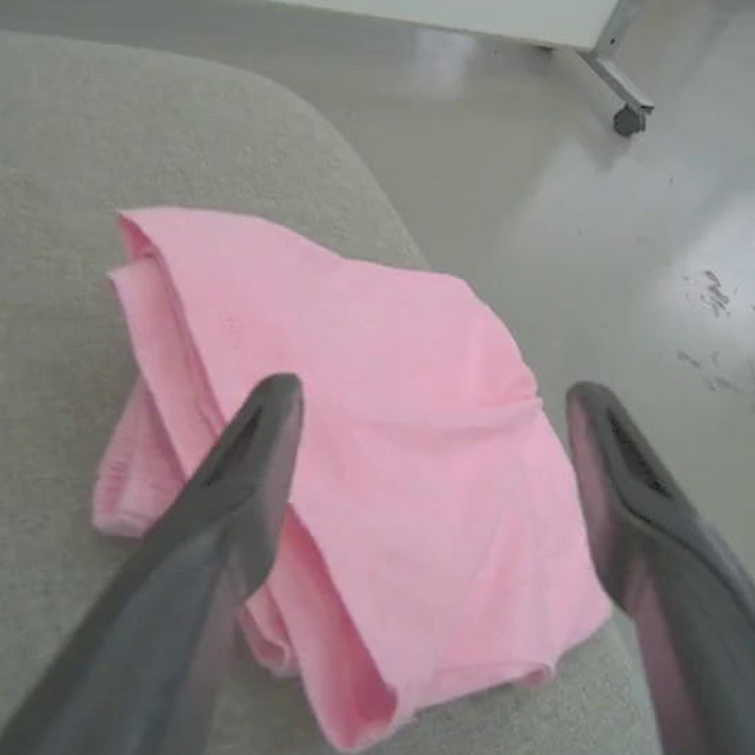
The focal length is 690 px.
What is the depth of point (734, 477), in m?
0.907
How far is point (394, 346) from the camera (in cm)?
22.8
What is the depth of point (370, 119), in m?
1.205
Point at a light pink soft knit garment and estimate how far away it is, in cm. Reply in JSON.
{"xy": [381, 625], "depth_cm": 15.6}
